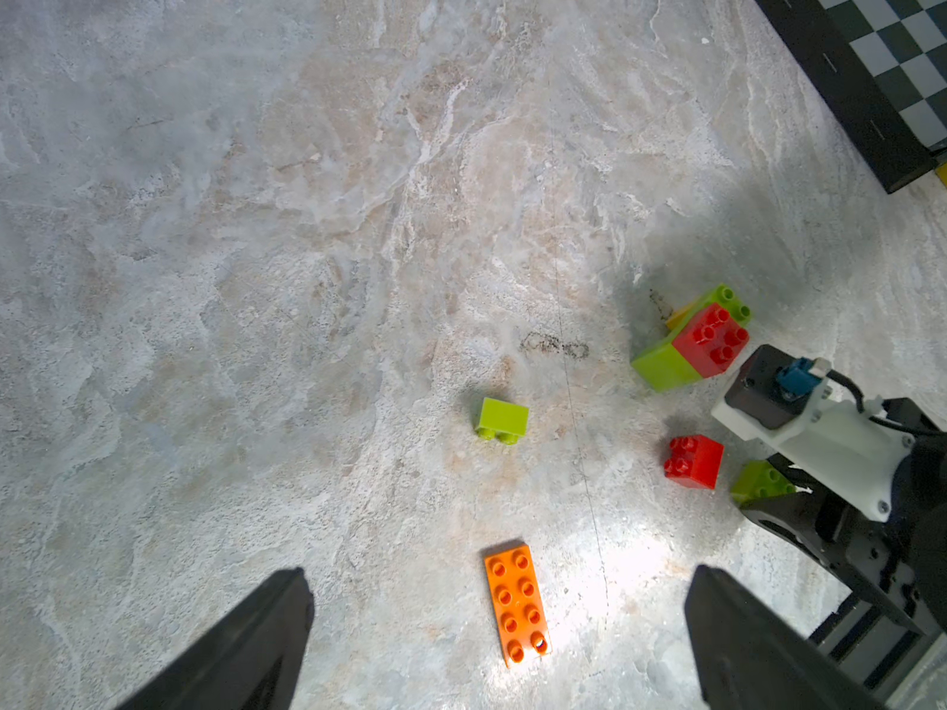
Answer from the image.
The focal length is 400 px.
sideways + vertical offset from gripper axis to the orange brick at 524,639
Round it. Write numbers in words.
Right one inch and down seven inches.
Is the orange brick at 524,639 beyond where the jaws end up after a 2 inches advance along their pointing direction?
Yes.
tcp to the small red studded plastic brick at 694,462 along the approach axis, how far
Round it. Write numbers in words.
Six inches.
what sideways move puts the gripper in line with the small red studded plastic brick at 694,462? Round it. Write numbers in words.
Right six inches.
